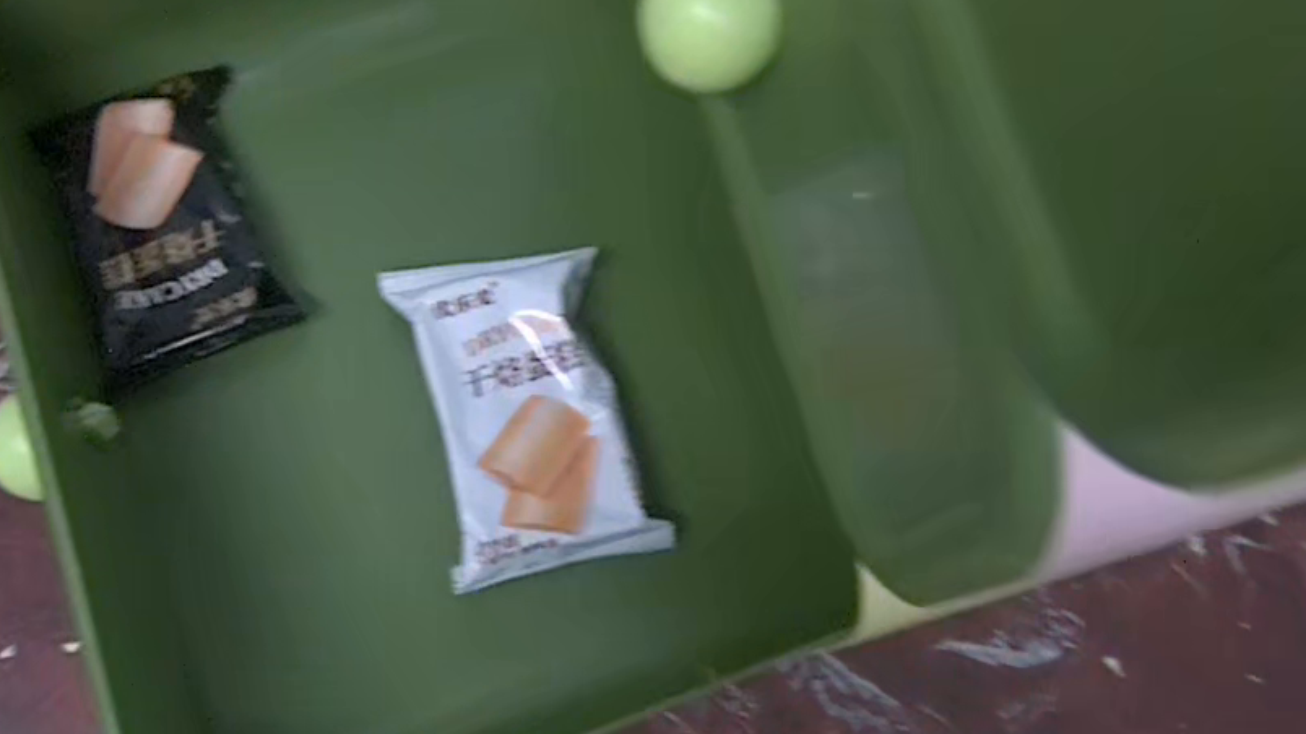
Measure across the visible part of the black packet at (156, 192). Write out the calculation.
Real span ≈ 6.8 cm
Opposite edges: (125, 92), (206, 354)
Span in pixels = √((206 − 125)² + (354 − 92)²) = 274 px
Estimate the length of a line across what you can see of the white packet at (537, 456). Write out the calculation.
Real span ≈ 7.2 cm
Opposite edges: (489, 262), (564, 563)
Span in pixels = √((564 − 489)² + (563 − 262)²) = 310 px
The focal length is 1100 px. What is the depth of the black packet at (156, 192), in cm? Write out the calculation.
Distance = focal length × real span / span in pixels = 1100 × 6.8 / 274 = 27.3 cm
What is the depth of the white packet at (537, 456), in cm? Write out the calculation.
Distance = focal length × real span / span in pixels = 1100 × 7.2 / 310 = 25.5 cm
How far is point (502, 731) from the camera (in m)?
0.26
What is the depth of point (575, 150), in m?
0.30
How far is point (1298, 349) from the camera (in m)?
0.09
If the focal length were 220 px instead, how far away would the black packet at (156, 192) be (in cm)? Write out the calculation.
Distance = focal length × real span / span in pixels = 220 × 6.8 / 274 = 5.5 cm
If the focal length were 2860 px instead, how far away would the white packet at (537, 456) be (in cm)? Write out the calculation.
Distance = focal length × real span / span in pixels = 2860 × 7.2 / 310 = 66.4 cm
